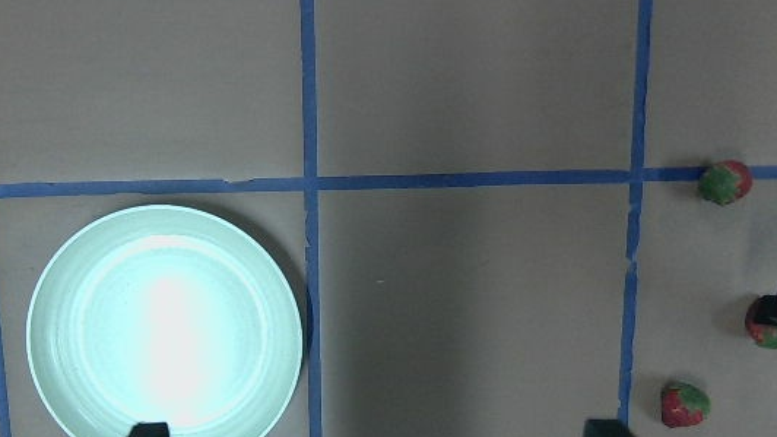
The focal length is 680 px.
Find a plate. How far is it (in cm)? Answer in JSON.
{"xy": [162, 313], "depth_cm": 50.0}
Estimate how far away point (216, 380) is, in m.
0.508
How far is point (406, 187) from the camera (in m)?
0.496
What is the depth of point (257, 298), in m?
0.496
